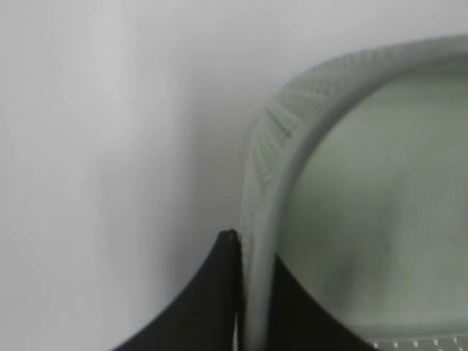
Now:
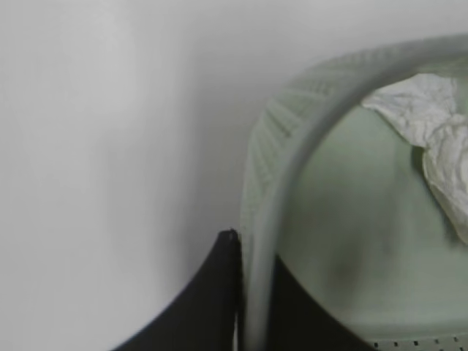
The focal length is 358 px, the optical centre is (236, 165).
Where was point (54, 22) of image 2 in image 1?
out of view
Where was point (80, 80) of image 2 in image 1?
[17, 127]
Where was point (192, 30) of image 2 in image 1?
[126, 79]
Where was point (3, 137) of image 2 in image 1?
out of view
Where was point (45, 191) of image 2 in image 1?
out of view
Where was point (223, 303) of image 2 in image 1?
on the gripper
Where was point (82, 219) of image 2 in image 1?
[21, 264]
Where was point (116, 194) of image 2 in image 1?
[56, 238]
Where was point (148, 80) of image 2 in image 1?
[85, 125]
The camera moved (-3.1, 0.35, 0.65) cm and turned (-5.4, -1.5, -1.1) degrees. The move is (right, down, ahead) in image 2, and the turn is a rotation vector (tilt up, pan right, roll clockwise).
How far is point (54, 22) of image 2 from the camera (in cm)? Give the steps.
Same point in image 1: out of view, so can't triangulate
Depth by eye ≈ 18.1 cm
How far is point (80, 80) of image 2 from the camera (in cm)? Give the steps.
Same point in image 1: (17, 127)
Lens distortion: small
With the camera's turn undone = (17, 127) rotated by (5.4, 1.5, 1.1) degrees = (28, 89)
Parallax in x = 28 - 80 = -52 px
Pixels from centre = 28 - 236 = -208 px
Depth = (focal length × move right - pixels from centre × move ahead) / parallax = (358 × (-3.1) - (-208) × 0.65) / (-52) = (-1109.8 - (-135.2)) / (-52) = -974.6 / (-52) = 18.7 cm
